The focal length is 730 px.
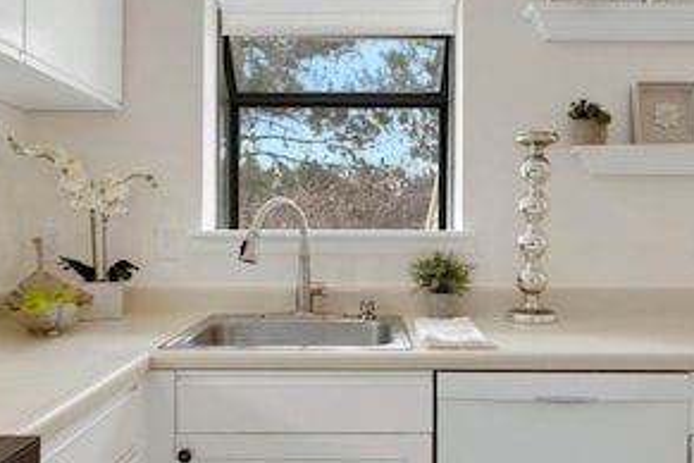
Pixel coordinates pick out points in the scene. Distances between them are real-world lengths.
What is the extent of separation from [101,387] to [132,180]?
1093mm

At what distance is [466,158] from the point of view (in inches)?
89.7

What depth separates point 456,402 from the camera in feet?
5.31

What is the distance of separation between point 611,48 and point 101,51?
1534 mm

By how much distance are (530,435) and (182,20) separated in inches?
63.4

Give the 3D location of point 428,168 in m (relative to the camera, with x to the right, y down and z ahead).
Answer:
(0.28, -0.22, 2.49)

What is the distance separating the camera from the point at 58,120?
2.31m

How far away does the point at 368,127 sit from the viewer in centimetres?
251

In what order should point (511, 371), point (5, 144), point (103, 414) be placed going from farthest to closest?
point (5, 144) → point (511, 371) → point (103, 414)

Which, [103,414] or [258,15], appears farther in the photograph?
[258,15]

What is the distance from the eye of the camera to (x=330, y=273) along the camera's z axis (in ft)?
7.55

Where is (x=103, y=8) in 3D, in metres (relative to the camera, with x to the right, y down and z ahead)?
(-0.70, -0.64, 2.10)

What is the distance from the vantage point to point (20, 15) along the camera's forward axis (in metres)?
1.57

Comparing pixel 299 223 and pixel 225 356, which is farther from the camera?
pixel 299 223

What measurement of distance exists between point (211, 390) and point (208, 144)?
0.95m

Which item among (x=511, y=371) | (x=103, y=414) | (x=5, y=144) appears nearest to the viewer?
(x=103, y=414)

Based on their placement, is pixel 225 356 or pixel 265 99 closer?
pixel 225 356

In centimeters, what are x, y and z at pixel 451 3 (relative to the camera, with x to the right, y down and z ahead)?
(34, -74, 235)

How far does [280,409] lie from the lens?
163 cm

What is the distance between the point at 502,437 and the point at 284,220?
1.09 m

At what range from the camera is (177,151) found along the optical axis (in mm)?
2313

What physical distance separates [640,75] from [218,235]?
4.63 feet

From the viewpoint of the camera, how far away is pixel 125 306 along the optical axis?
2264 mm
